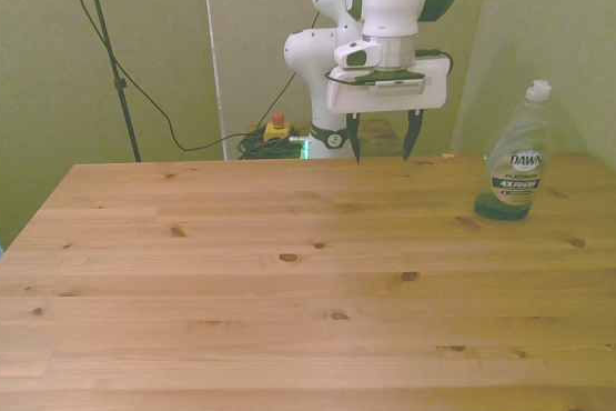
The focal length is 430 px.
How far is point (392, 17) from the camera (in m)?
0.64
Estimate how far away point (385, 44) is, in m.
0.66
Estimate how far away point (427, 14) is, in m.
0.73
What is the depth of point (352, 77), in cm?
69.8
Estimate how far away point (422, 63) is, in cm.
70.4
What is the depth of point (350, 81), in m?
0.71
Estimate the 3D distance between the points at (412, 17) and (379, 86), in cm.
11.5
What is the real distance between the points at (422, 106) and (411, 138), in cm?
6.2
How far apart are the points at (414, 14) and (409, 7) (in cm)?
2.1
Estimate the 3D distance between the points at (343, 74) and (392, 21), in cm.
10.5
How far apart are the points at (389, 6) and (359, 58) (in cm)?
8.4
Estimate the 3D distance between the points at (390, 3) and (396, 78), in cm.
11.6
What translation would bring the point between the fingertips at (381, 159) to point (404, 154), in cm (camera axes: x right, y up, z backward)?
4.0, 0.7, 0.9
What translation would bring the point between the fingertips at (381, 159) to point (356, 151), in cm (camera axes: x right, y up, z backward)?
-4.9, 1.3, 1.9
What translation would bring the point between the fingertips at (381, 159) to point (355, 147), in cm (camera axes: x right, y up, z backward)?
-5.2, 2.0, 2.4
